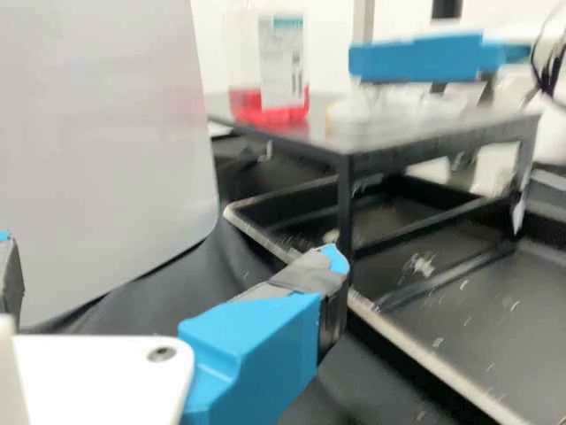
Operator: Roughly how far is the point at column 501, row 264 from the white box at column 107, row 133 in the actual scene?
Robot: roughly 16.3 inches
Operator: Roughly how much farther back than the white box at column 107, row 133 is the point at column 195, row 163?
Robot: roughly 3.4 inches
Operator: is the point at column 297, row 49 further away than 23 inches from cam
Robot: no
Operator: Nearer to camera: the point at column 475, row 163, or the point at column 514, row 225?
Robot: the point at column 514, row 225
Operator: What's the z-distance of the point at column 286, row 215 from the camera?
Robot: roughly 21.0 inches
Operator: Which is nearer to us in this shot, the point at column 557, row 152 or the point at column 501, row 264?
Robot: the point at column 501, row 264
